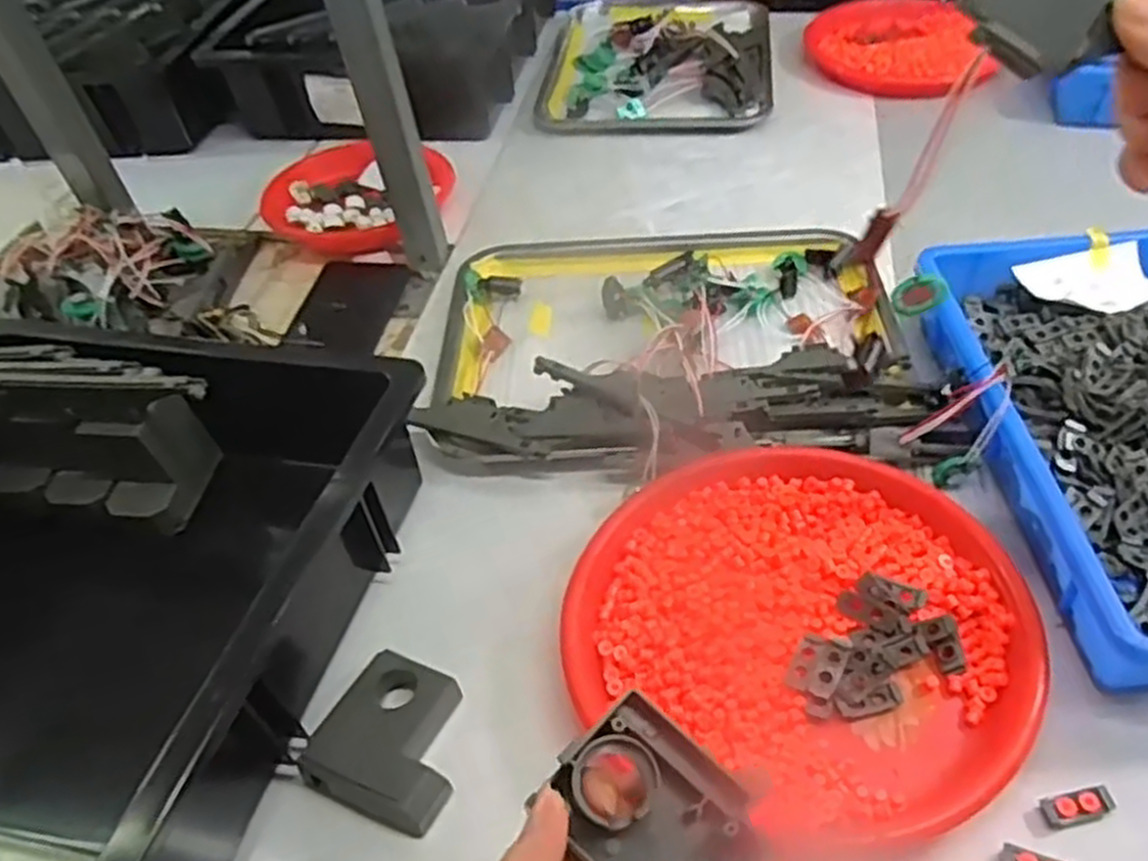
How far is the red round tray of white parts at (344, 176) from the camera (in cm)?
80.4
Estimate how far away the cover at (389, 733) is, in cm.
43.4
